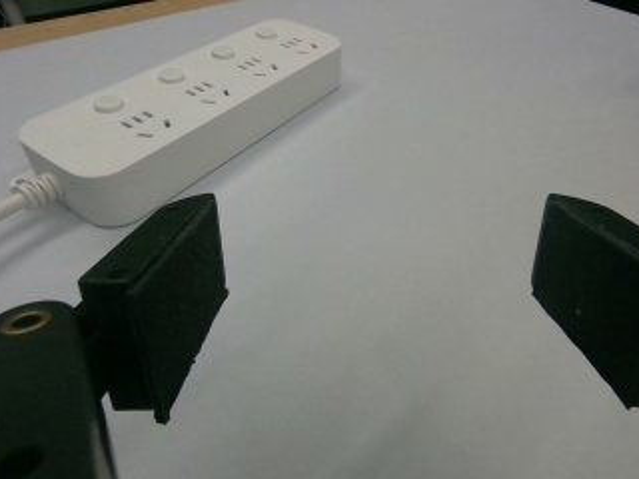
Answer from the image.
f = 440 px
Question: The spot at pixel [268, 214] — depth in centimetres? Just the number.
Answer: 23.0

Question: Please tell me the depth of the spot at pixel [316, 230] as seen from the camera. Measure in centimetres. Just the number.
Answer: 22.3

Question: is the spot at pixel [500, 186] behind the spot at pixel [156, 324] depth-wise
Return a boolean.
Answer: True

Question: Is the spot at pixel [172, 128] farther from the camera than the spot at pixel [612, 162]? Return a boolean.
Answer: False

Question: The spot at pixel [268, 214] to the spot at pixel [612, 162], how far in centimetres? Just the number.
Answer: 23.5

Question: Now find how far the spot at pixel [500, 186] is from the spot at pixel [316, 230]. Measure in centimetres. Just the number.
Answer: 11.9

